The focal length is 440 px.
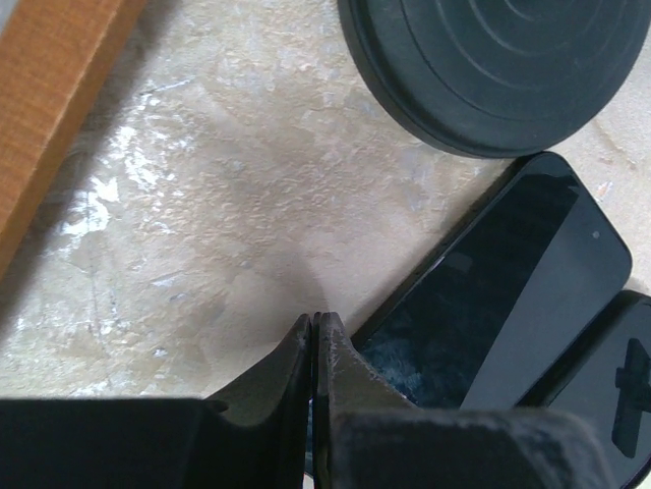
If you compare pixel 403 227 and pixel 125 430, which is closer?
pixel 125 430

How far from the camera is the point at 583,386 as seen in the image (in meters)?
0.175

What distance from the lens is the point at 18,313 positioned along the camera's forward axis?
130mm

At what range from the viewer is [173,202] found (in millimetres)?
135

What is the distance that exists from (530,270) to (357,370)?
9.5 centimetres

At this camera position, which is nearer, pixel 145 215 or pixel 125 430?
pixel 125 430

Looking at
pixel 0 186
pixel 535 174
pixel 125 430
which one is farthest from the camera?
pixel 535 174

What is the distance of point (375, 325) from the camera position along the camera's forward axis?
15.2 cm

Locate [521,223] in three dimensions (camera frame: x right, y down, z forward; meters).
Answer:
(0.071, -0.008, 0.155)

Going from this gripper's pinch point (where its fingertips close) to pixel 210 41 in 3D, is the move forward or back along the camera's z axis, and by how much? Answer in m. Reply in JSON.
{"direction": "back", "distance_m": 0.019}

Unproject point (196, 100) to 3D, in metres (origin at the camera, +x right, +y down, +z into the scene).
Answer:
(-0.038, -0.043, 0.131)

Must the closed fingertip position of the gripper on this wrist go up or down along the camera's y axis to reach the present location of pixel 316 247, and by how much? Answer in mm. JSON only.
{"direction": "up", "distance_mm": 25}

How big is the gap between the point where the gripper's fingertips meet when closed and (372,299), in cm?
2.1

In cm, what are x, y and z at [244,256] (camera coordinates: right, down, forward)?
(-2.6, 0.4, 14.3)

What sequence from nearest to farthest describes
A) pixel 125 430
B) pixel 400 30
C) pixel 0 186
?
pixel 125 430 < pixel 0 186 < pixel 400 30

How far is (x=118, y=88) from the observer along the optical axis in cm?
12.6

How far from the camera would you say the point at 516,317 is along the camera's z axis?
0.162 m

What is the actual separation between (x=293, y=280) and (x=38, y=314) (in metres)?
0.076

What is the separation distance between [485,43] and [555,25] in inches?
1.02

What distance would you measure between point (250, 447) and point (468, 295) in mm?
127

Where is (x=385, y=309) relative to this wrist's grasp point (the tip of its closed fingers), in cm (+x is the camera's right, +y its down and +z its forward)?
(2.2, -0.3, 0.6)

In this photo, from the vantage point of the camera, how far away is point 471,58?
13.1cm

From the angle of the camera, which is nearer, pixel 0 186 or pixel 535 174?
pixel 0 186

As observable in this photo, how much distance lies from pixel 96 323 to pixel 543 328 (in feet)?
0.518

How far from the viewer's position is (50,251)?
129mm

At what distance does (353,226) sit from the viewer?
15.0 cm
